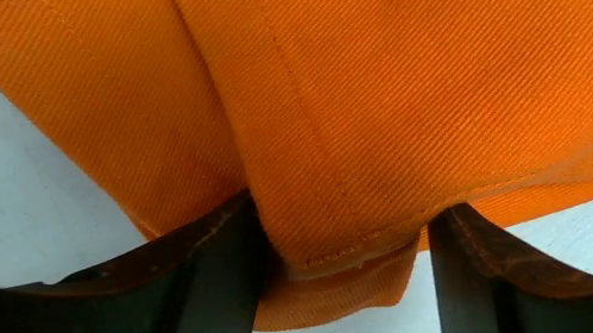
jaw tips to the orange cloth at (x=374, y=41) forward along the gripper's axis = 0.012 meters.
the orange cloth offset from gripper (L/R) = Right by 0.008 meters.
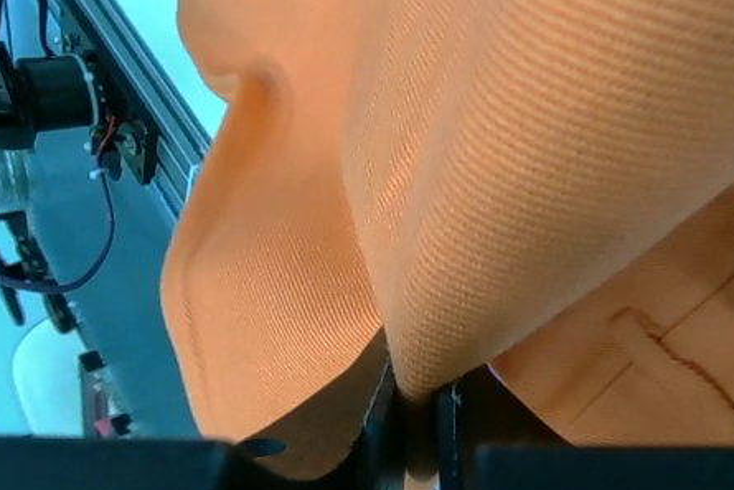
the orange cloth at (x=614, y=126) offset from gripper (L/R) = Right by 0.026 meters.
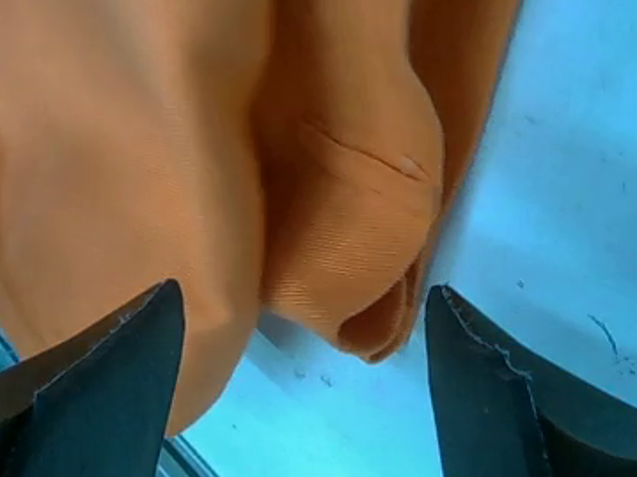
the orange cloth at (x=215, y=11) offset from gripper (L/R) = Left by 0.022 meters.
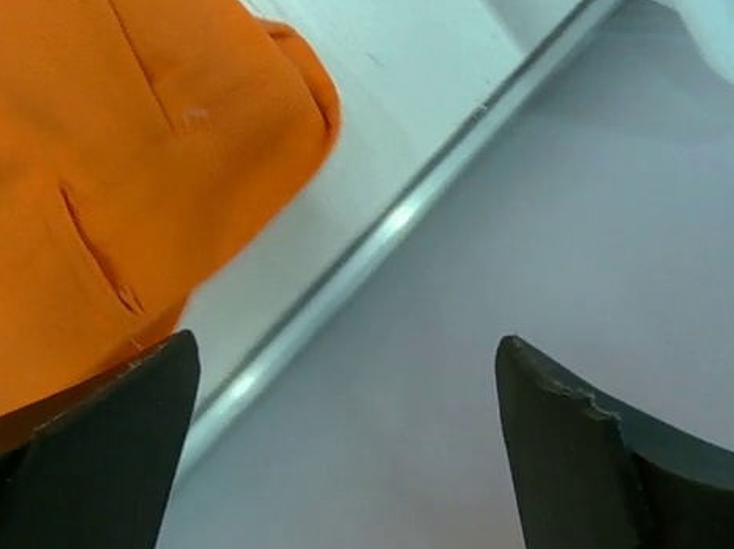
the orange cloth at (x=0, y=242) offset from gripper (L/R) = Left by 0.128 meters.
